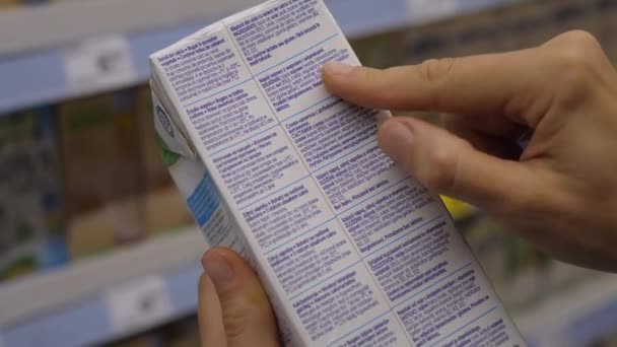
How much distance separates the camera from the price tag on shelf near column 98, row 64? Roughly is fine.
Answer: 114cm
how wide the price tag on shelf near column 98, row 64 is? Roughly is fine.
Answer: 7cm
